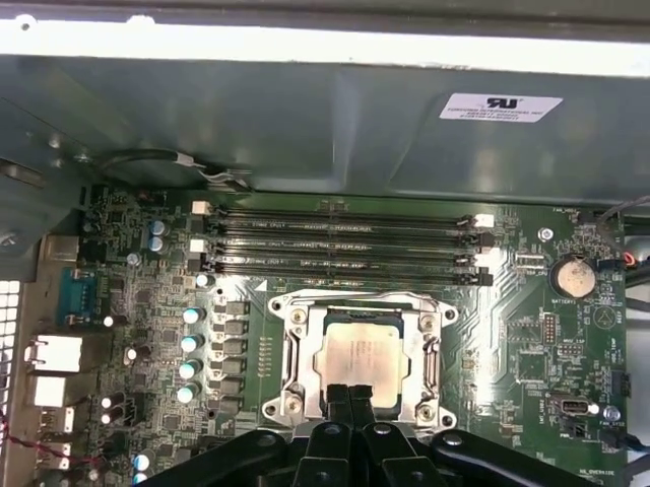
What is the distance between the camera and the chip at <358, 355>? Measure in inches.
8.3 inches.
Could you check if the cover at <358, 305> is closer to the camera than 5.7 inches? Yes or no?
No.
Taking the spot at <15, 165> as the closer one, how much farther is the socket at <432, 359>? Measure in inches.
2.6 inches.
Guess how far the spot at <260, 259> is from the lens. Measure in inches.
8.8 inches.
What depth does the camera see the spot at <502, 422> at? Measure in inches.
8.4 inches.
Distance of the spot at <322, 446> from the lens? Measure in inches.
4.1 inches.
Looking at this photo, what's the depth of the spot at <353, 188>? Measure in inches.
8.4 inches.
